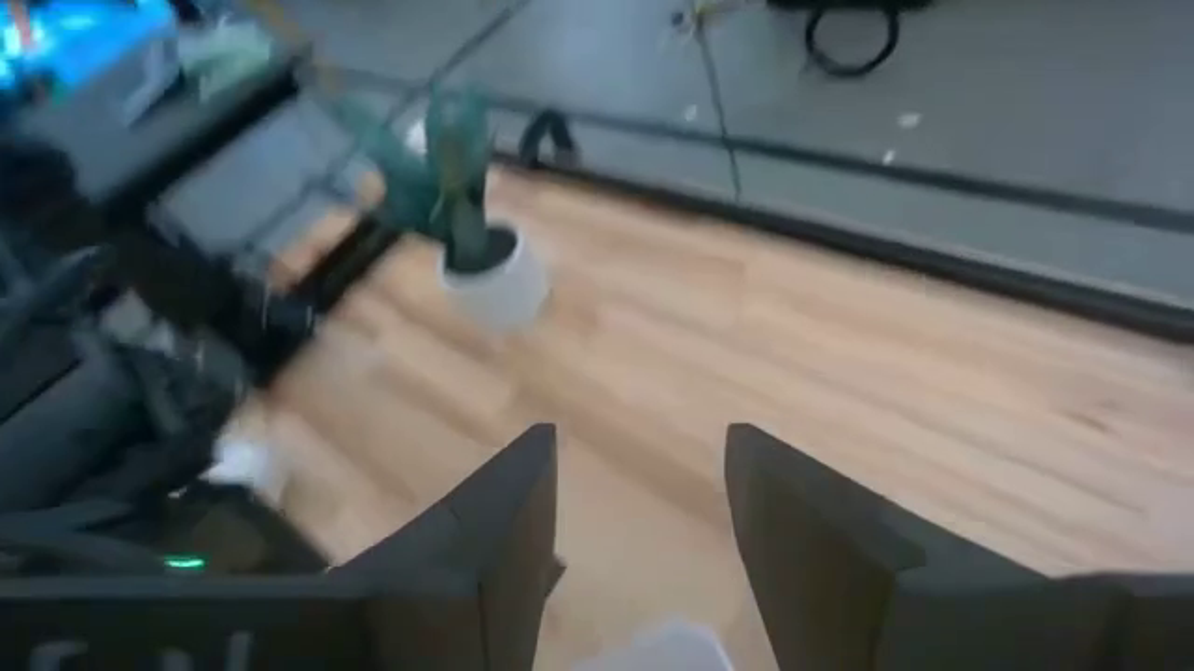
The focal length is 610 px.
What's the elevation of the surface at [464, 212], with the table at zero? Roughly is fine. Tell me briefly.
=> It's 6 inches up.
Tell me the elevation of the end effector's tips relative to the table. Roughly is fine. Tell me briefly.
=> The drop is 14 inches.
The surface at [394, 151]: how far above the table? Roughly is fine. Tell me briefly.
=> It's 8 inches up.
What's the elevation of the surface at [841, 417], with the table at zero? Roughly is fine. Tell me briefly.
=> It's 0 inches up.
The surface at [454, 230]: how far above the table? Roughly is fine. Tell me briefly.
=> Its height is 5 inches.
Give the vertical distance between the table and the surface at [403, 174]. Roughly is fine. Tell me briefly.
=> Its height is 8 inches.
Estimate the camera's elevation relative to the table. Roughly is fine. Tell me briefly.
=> It's 18 inches up.
